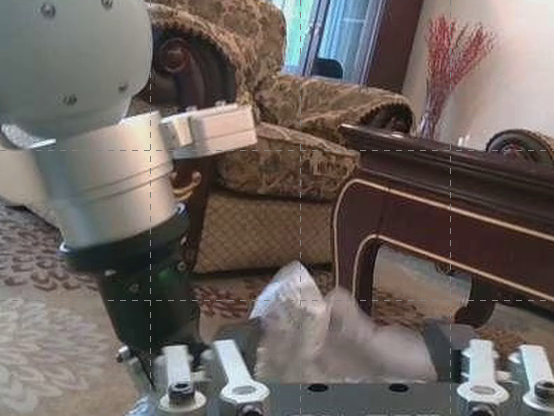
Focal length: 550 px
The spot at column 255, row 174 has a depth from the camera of 4.8 feet.
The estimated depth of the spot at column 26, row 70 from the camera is 0.8 feet.
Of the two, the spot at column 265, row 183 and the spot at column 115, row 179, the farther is the spot at column 265, row 183.
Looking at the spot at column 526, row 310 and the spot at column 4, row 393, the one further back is the spot at column 526, row 310.
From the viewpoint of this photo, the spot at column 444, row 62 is 10.2 feet away.
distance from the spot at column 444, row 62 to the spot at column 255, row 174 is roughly 6.8 feet
